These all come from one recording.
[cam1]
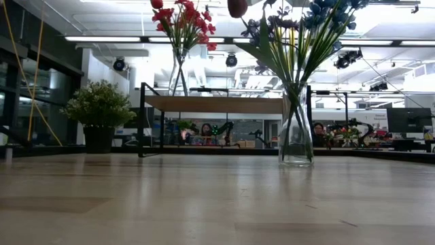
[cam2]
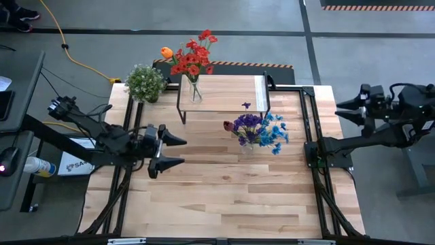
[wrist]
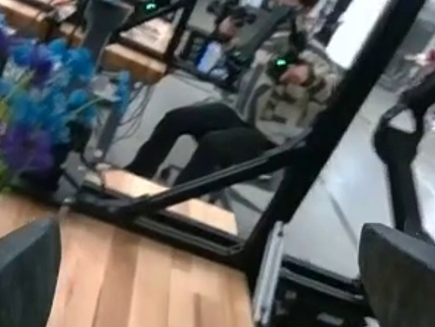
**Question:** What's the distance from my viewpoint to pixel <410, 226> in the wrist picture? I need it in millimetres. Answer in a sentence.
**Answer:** Pixel <410, 226> in the wrist picture is at a depth of 742mm.

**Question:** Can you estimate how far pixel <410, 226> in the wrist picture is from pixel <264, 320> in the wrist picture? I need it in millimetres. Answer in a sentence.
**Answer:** A string stretched from pixel <264, 320> in the wrist picture to pixel <410, 226> in the wrist picture would measure 262mm.

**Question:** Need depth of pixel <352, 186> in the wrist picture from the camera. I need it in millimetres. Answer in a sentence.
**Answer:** Pixel <352, 186> in the wrist picture lies at roughly 3952mm from the camera.

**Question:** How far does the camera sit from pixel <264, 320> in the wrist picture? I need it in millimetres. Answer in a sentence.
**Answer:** The picture puts pixel <264, 320> in the wrist picture at a depth of 701mm.

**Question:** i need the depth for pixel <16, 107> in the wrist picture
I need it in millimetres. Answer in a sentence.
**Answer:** The camera sees pixel <16, 107> in the wrist picture at a depth of 321mm.

